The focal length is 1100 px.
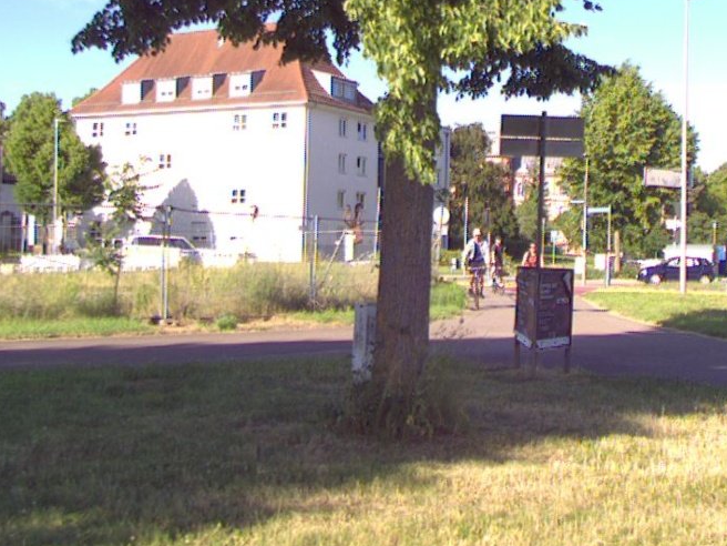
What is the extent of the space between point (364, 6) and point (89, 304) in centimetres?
1375

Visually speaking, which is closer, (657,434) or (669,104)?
(657,434)

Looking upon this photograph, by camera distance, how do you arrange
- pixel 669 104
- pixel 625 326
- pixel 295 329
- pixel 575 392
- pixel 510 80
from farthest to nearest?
pixel 669 104 → pixel 625 326 → pixel 295 329 → pixel 510 80 → pixel 575 392

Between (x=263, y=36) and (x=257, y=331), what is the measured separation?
687cm

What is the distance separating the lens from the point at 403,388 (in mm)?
7970

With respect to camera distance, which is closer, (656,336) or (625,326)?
(656,336)

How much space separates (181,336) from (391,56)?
1134cm

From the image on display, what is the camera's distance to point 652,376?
39.6 feet

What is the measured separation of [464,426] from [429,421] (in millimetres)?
313

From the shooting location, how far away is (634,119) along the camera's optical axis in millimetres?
61284

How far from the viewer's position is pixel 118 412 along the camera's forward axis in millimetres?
8642

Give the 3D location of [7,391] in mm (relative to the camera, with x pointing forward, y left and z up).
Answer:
(9790, 3150, -1002)

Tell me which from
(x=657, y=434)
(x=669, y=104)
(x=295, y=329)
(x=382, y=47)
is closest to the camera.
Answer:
(x=382, y=47)

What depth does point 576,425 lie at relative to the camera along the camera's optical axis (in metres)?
8.58

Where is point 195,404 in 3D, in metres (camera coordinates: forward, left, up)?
(8.97, 1.36, -1.03)

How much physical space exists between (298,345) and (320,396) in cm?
580

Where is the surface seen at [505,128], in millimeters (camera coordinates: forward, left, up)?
(12805, -1671, 1620)

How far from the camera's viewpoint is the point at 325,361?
1267 cm

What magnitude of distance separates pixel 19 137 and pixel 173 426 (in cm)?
7100

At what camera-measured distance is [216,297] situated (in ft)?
71.9

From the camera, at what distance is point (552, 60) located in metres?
11.7

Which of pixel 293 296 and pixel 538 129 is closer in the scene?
pixel 538 129

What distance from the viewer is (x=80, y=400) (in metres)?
9.34
